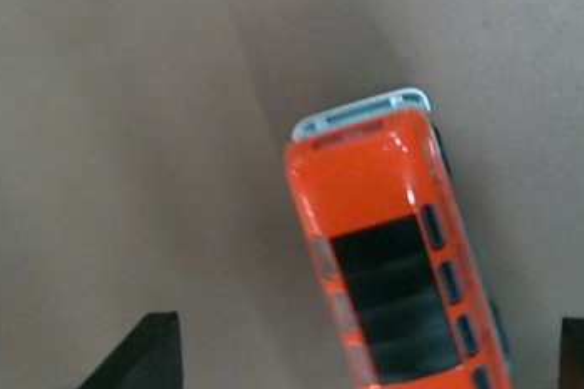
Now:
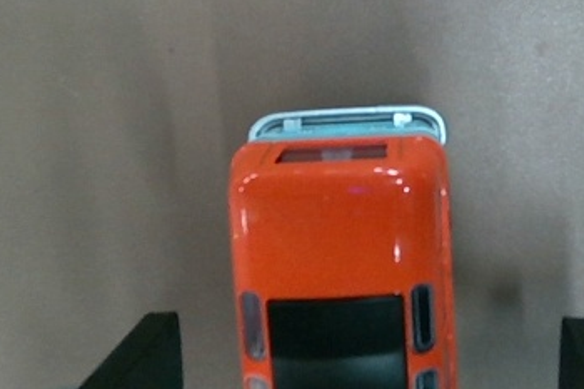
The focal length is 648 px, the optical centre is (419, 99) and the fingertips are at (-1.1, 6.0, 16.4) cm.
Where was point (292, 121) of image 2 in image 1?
[319, 119]
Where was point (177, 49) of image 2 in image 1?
[227, 90]
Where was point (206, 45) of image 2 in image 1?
[247, 83]
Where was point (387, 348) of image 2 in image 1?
[414, 251]
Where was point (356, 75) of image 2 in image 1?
[358, 77]
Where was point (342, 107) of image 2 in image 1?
[353, 102]
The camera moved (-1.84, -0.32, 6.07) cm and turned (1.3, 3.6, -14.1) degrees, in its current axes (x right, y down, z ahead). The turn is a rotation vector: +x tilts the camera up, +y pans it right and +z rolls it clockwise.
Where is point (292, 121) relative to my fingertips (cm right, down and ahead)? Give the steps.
Same point in image 1: (319, 119)
Lens distortion: small
Without the rotation = (319, 119) rotated by (-1.3, -3.6, 14.1) degrees = (273, 104)
Disparity in x = 273 − 292 = -19 px
Pixels from centre = 273 − 419 = -146 px
Depth = (focal length × move right − pixels from centre × move ahead) ÷ disparity = (648 × (-1.84) − (-146) × 6.07) ÷ (-19) = (-1192.32 − (-886.22)) ÷ (-19) = -306.1 ÷ (-19) = 16.1 cm
Right of the camera = (x − centre x) × depth ÷ focal length = (292 − 419) × 16.1 ÷ 648 = -3.2 cm
Down from the camera = (y − centre y) × depth ÷ focal length = (121 − 99) × 16.1 ÷ 648 = 0.5 cm
From the fingertips = (right, down, depth) − fingertips = (-3.2, 0.5, 16.1) − (-1.1, 6.0, 16.4) = (-2.1, -5.5, -0.3) cm
Between the fingers? no
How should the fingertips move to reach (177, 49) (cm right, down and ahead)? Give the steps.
Same point in image 1: (227, 90)
Lens distortion: small, but the parallax is too slight for a reliable depth
Estimated depth ≈ 17.2 cm
Right of the camera = (x − centre x) × depth ÷ focal length = (177 − 419) × 17.2 ÷ 648 = -6.4 cm
Down from the camera = (y − centre y) × depth ÷ focal length = (49 − 99) × 17.2 ÷ 648 = -1.3 cm
From the fingertips = (right, down, depth) − fingertips = (-6.4, -1.3, 17.2) − (-1.1, 6.0, 16.4) = (-5.3, -7.3, 0.8) cm
Between the fingers? no
